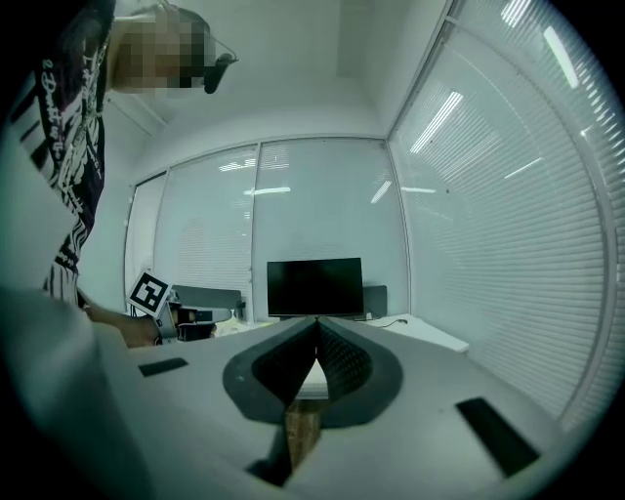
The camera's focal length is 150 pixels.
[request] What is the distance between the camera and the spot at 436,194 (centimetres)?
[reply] 74.2 centimeters
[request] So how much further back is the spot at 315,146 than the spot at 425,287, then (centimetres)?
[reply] 37.3 centimeters
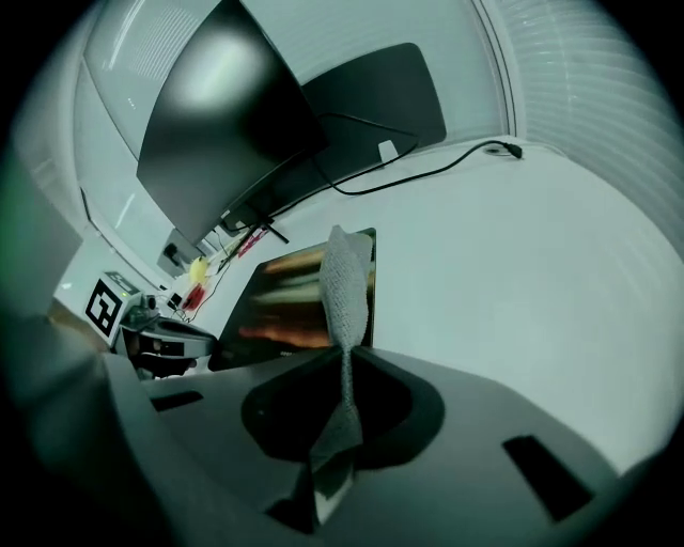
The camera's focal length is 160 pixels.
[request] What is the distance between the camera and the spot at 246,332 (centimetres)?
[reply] 18.8 centimeters
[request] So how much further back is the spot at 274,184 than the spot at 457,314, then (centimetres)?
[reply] 32.6 centimeters
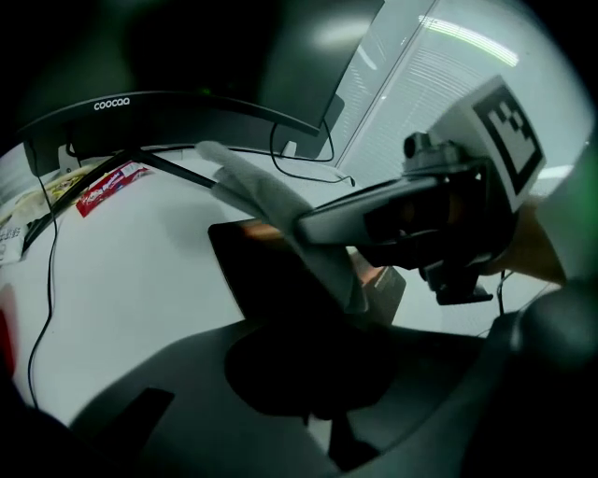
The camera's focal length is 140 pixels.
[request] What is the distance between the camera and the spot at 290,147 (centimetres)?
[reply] 39.5 centimeters
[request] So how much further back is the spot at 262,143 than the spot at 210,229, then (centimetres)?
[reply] 21.2 centimeters
